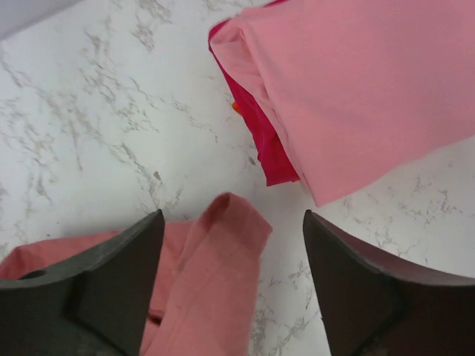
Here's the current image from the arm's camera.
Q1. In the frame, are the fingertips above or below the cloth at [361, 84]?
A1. below

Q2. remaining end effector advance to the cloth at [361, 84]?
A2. ~15.8 centimetres

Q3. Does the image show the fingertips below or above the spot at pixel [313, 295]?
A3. above

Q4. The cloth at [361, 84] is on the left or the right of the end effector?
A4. right

